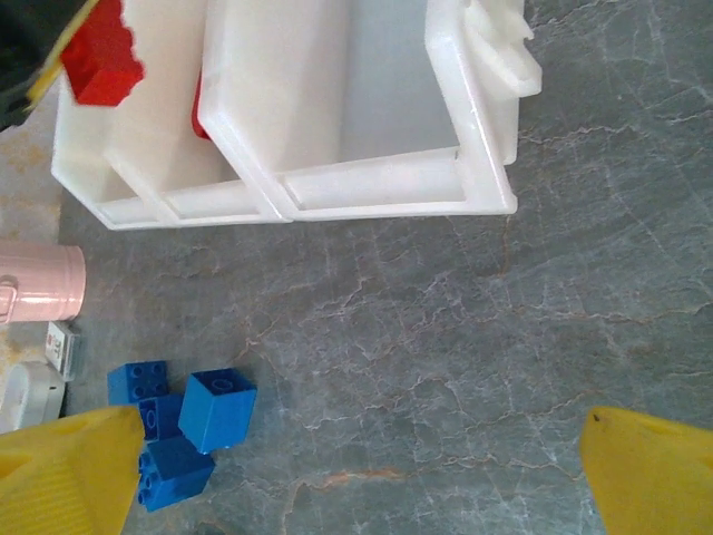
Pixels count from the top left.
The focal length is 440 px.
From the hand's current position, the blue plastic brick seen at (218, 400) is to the left.
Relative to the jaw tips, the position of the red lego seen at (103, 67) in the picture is higher.
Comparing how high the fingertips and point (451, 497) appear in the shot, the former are higher.
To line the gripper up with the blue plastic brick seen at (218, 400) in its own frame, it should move 86 millimeters left and 117 millimeters down.
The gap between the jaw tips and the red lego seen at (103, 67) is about 173 millimeters.
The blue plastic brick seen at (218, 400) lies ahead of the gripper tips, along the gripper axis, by 131 millimeters.
